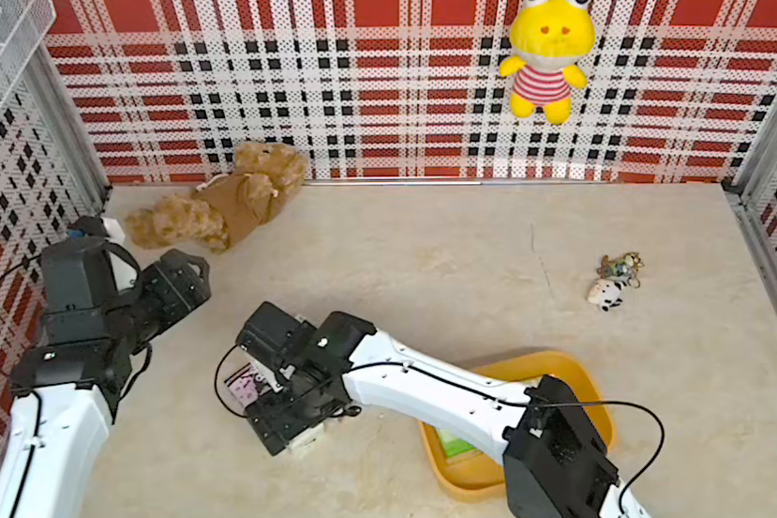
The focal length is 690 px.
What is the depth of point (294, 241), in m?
1.175
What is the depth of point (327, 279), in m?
1.105
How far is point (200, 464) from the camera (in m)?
0.930
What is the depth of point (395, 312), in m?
1.067
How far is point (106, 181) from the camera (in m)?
1.280
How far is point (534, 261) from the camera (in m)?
1.137
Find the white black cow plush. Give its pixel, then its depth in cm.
(607, 295), 106.3 cm
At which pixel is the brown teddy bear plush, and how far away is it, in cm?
(217, 212), 107.4 cm
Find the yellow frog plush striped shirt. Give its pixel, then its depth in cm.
(551, 30), 92.6 cm
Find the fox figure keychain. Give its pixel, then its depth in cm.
(630, 266), 110.2 cm
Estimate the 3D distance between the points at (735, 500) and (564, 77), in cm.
61.9
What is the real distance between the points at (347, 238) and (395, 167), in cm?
19.1
